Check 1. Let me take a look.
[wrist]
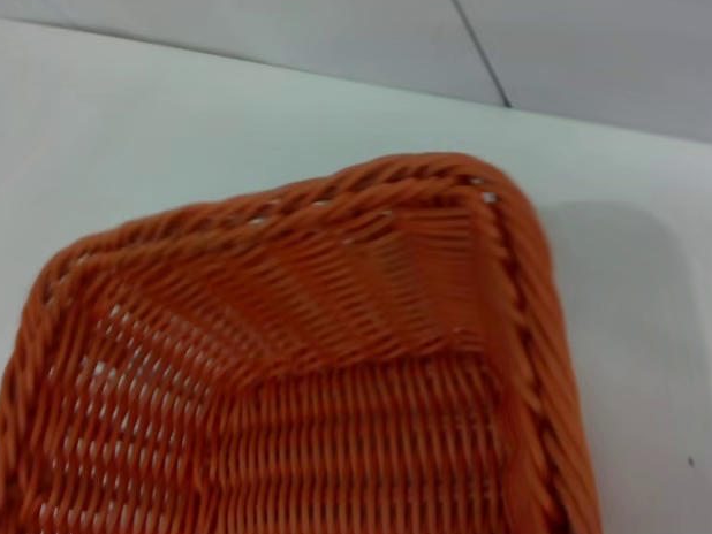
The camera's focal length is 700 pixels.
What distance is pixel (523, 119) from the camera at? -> Its depth is about 31.7 cm.
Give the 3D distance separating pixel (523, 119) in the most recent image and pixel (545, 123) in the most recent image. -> About 1.1 cm.
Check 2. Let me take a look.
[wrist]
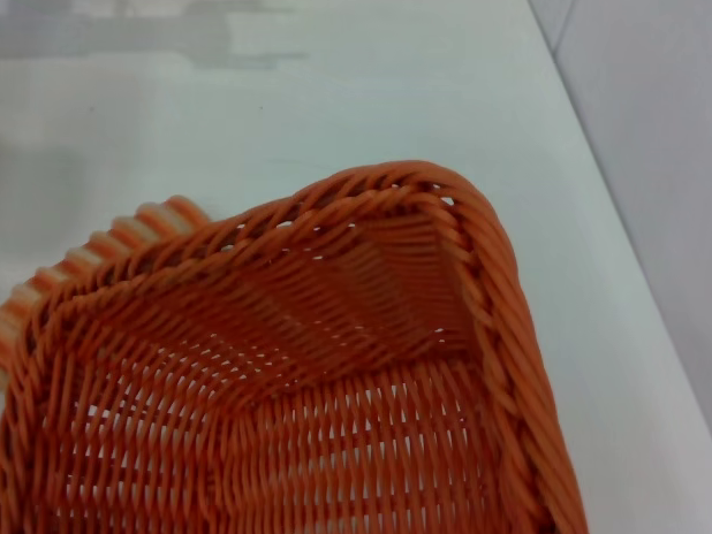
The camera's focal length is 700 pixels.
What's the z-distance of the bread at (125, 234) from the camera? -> 36.7 cm, roughly.
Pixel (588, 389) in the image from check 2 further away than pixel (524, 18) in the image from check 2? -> no
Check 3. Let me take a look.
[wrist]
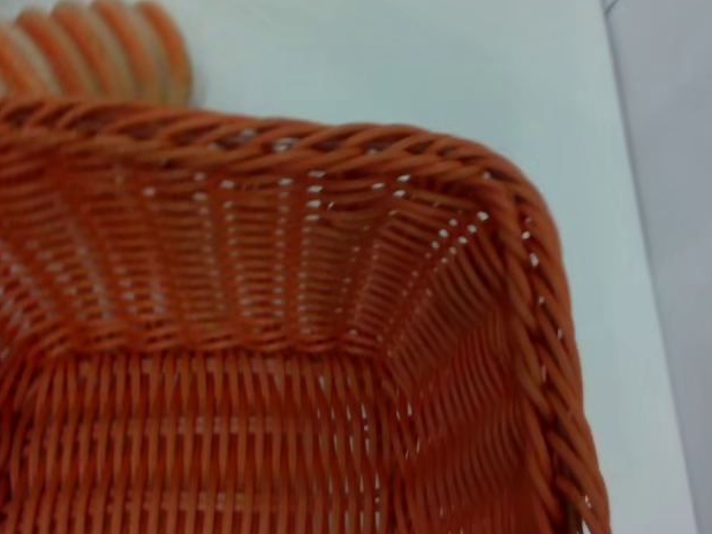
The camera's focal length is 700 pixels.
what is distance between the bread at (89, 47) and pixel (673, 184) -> I'd say 31.1 cm.
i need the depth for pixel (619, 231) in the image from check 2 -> Pixel (619, 231) in the image from check 2 sits about 47.3 cm away.
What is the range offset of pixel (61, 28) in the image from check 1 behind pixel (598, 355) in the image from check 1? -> 32.3 cm.
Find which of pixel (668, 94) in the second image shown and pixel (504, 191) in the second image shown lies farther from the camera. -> I think pixel (504, 191) in the second image shown.
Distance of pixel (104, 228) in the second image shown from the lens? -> About 42.9 cm.
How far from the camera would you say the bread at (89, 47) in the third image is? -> I'd say 25.9 cm.
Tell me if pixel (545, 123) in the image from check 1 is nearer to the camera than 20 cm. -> no
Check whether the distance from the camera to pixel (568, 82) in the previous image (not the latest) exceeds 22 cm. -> yes
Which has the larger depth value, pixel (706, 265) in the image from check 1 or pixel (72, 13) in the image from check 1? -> Pixel (72, 13) in the image from check 1 sits farther back.
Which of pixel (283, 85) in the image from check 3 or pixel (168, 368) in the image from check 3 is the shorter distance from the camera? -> Pretty sure it's pixel (168, 368) in the image from check 3.
